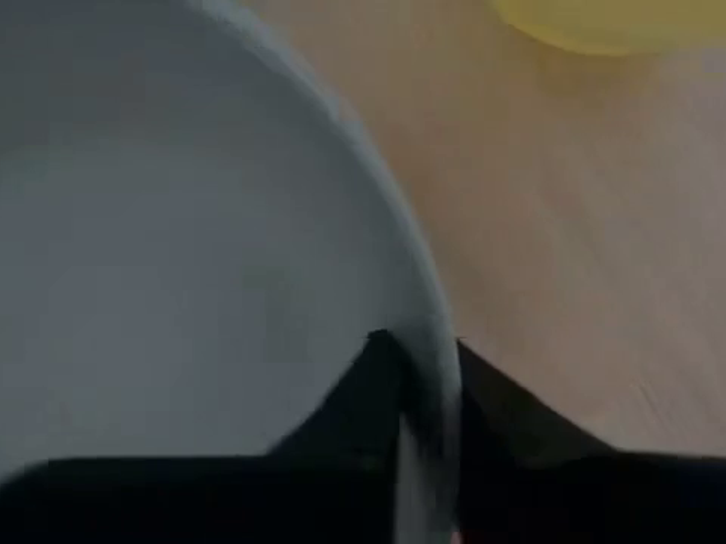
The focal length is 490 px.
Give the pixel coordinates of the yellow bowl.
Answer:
(636, 18)

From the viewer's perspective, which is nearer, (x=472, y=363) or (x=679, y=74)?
(x=472, y=363)

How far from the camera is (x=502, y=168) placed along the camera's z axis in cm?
14.0

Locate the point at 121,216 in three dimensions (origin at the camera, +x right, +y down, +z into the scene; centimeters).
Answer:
(-7.0, -1.6, 14.1)

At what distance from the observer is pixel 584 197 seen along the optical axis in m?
0.14

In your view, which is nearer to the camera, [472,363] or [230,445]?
[472,363]

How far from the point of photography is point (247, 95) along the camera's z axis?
12.7 centimetres

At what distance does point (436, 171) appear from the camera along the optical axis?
0.462 ft

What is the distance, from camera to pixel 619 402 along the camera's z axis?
0.15 meters

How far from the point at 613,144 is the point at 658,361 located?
6.7cm

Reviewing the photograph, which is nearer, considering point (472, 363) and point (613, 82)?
point (472, 363)

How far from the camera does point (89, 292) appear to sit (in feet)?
0.48

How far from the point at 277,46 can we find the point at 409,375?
0.10 m

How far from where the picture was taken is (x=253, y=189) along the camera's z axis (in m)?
0.14

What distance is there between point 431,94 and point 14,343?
0.473 feet

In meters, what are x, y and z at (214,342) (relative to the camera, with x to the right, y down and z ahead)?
(-0.044, 0.021, 0.146)

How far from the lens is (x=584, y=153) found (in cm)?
13.9

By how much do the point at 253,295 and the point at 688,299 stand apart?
0.423 feet
